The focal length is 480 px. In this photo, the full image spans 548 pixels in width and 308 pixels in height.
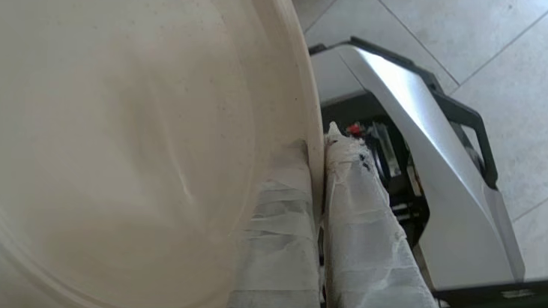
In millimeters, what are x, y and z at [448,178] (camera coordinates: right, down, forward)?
(324, 47, 885)

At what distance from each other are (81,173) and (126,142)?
27 millimetres

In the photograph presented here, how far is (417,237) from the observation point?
0.957 metres

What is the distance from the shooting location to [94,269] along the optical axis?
0.208 metres

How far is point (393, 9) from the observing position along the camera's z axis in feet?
3.466

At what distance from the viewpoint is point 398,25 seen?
1064 mm

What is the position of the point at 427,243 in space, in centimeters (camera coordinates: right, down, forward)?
(30.6, 18.0, 94.5)

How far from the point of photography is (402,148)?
1012 mm

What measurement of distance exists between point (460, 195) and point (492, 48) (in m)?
0.350

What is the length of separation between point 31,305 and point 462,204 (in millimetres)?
830

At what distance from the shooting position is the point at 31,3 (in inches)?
7.45

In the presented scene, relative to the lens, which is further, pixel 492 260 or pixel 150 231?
pixel 492 260

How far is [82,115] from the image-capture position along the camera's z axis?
20.5 centimetres

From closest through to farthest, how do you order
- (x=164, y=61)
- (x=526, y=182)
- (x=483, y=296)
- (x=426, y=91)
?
(x=164, y=61), (x=483, y=296), (x=426, y=91), (x=526, y=182)

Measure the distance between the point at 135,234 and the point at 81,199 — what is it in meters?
0.029

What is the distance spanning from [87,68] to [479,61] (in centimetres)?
100.2

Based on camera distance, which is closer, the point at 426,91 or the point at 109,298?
the point at 109,298

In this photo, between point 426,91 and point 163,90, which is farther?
point 426,91

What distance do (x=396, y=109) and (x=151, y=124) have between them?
0.735 meters

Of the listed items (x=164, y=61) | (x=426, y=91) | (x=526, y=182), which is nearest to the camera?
(x=164, y=61)

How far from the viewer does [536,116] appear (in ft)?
3.405

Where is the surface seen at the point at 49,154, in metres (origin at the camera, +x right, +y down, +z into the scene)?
(-0.098, 0.001, 0.210)

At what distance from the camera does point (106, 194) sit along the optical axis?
0.210 meters
